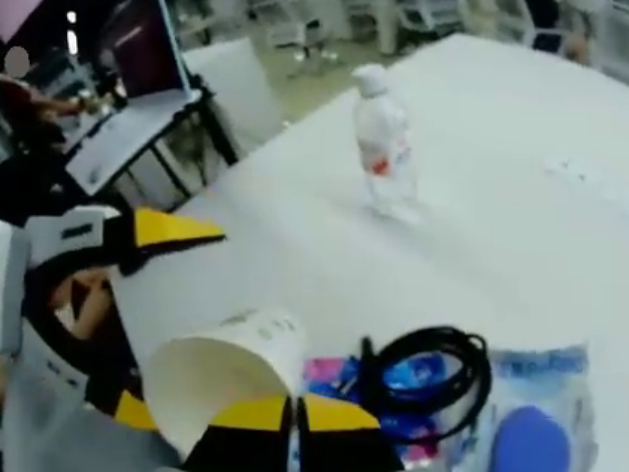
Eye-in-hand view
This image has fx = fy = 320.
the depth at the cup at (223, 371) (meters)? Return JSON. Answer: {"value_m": 0.114}
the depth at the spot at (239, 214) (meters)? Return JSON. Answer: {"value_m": 0.467}
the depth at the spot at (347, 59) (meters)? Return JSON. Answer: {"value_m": 2.872}
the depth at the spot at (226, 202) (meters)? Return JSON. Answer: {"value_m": 0.499}
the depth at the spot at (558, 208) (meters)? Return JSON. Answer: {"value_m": 0.315}
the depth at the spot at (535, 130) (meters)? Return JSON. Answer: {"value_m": 0.419}
